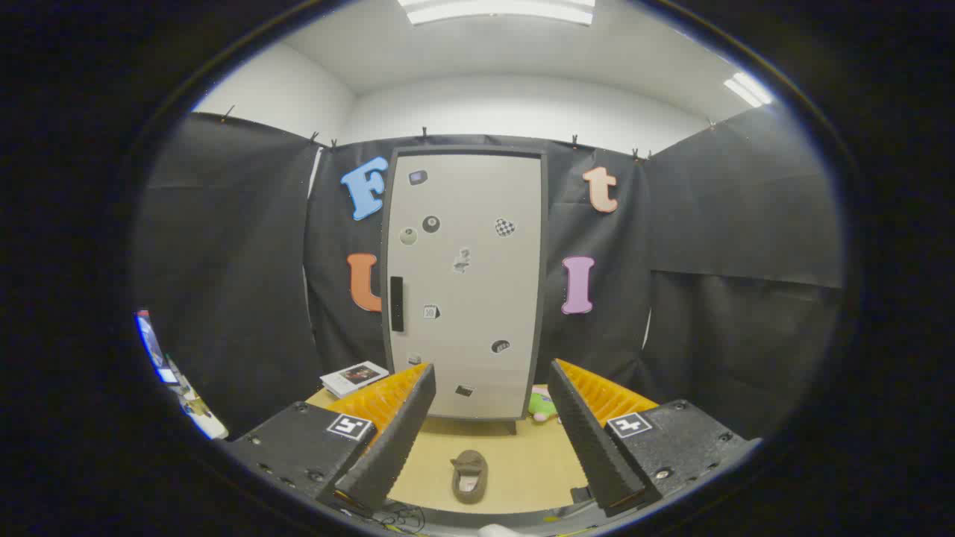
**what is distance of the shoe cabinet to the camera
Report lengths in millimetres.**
roughly 539 mm

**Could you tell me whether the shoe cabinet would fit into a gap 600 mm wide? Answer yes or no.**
yes

